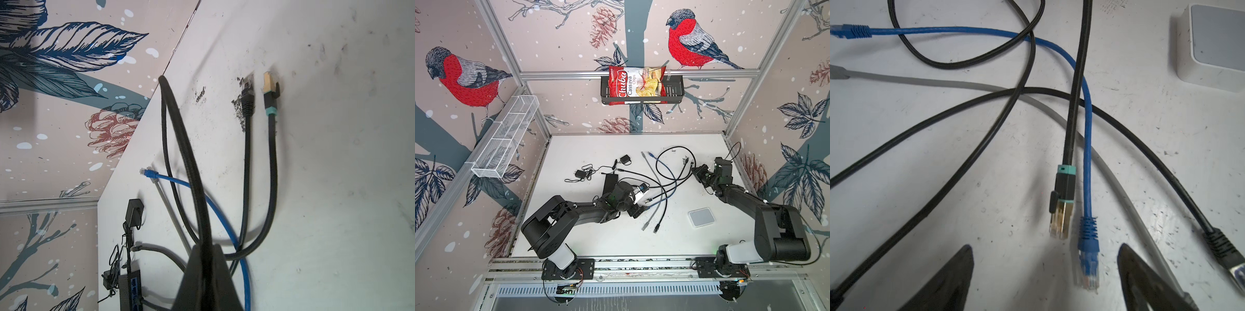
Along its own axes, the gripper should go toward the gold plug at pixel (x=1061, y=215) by 1.2 cm to the right and 0.8 cm up.
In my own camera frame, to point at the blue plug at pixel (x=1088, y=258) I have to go down.
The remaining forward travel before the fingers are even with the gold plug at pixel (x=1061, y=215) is 1.7 cm.
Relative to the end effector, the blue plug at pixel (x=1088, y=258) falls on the right.
